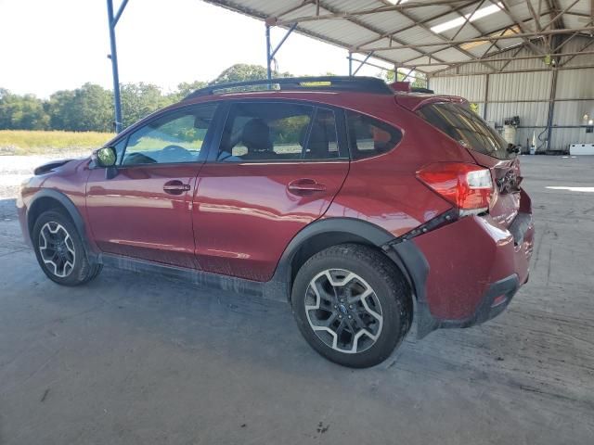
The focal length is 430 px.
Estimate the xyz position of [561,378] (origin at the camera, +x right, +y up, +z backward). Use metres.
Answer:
(1.47, -0.87, -2.37)

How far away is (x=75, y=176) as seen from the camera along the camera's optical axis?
141 inches

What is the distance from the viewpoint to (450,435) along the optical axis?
195 centimetres

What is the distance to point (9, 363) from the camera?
260 centimetres

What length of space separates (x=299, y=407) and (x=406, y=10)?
47.7 feet

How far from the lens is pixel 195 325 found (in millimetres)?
3068

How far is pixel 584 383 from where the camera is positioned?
7.59 feet

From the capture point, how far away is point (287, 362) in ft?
8.48

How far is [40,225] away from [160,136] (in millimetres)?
1518

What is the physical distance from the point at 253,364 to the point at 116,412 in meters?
0.78

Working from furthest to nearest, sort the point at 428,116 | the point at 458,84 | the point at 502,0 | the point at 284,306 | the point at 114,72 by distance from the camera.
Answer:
the point at 458,84 > the point at 502,0 > the point at 114,72 > the point at 284,306 > the point at 428,116

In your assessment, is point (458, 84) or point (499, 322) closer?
point (499, 322)

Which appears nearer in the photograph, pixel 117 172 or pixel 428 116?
pixel 428 116

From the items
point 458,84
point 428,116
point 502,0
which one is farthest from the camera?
point 458,84

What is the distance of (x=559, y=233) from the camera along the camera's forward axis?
559 centimetres

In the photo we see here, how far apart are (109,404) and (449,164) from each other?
2.14m

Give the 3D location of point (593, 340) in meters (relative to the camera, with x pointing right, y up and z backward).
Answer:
(1.93, -0.77, -2.77)

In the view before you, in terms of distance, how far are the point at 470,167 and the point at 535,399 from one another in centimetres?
124

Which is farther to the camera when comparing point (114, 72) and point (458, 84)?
point (458, 84)

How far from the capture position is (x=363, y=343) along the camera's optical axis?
96.6 inches

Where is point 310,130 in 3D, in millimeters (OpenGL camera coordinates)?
(82, 560, -2584)

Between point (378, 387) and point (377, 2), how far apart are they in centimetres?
1256

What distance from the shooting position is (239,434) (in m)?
1.99
